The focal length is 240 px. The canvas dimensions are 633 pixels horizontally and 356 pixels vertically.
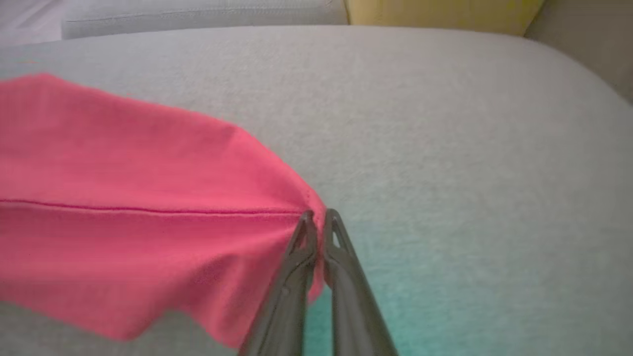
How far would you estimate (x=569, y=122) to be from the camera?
0.201 metres

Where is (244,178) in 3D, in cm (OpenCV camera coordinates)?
(-4.3, -1.2, 14.4)

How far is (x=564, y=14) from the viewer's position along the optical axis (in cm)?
36.0

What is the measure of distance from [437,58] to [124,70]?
0.307 metres

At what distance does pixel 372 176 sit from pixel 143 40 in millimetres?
300

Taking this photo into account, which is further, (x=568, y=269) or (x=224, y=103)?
(x=224, y=103)

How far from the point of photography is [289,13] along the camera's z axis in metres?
0.431

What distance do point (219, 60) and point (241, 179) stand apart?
155 millimetres

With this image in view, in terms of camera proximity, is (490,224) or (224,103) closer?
(490,224)

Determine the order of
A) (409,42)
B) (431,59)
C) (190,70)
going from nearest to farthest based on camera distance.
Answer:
(190,70)
(431,59)
(409,42)

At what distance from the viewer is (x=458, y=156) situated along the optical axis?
172 millimetres

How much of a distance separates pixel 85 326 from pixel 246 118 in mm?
151

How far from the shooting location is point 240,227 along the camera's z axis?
5.10 inches

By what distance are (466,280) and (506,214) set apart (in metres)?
0.055

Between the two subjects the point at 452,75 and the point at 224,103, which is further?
the point at 452,75

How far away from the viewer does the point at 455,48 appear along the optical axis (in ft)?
0.875

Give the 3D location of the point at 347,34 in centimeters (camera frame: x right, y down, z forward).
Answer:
(3.6, -18.9, 27.8)

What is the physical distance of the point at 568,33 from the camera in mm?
359

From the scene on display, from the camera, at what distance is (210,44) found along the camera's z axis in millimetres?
251

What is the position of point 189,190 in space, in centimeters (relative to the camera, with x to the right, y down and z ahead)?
(-7.5, -0.5, 14.2)

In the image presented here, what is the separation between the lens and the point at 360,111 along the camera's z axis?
0.192 metres

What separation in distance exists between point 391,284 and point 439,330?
0.100 ft

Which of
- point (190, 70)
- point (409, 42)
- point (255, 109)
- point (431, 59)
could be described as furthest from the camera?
point (409, 42)
